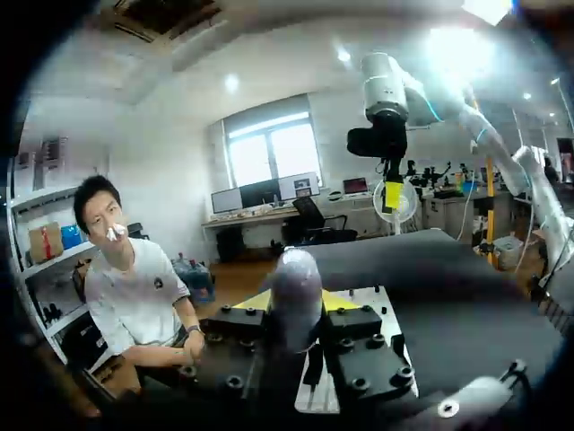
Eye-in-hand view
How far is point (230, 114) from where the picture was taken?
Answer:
283.7 cm.
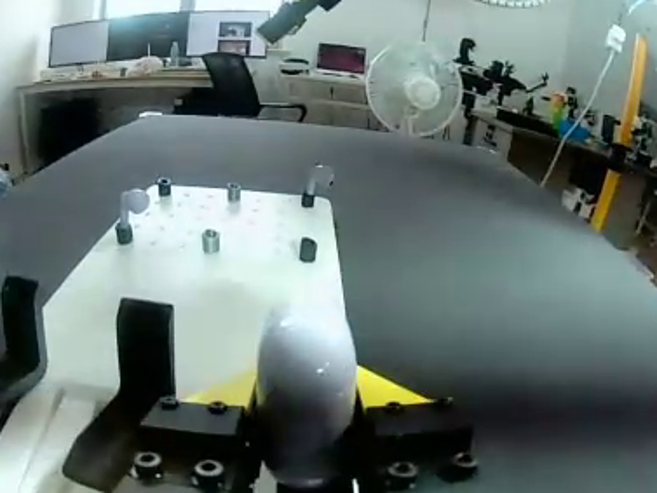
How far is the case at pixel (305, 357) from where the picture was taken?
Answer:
7.8 cm.
